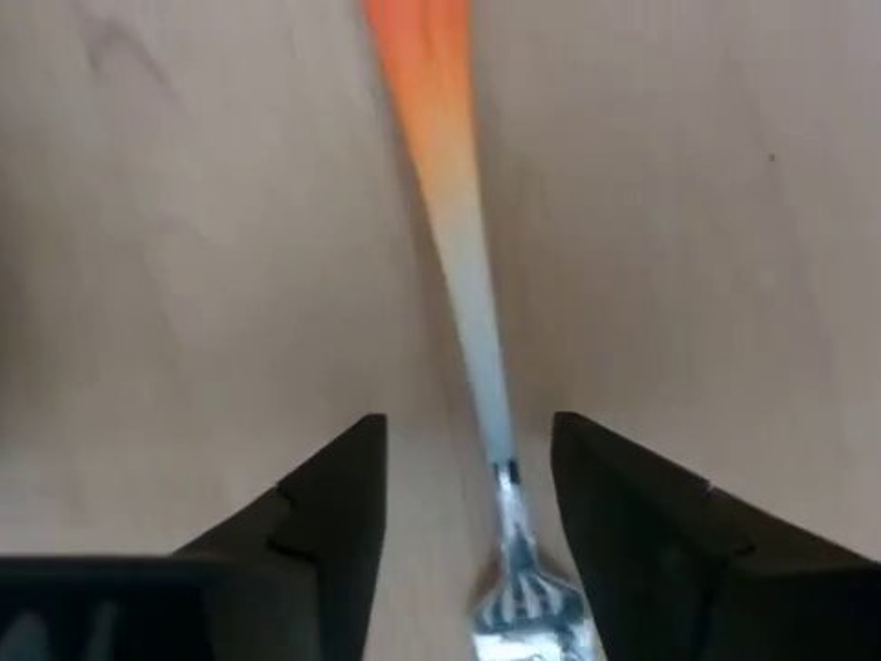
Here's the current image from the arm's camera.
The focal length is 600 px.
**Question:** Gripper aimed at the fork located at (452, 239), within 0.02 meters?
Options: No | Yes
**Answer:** No

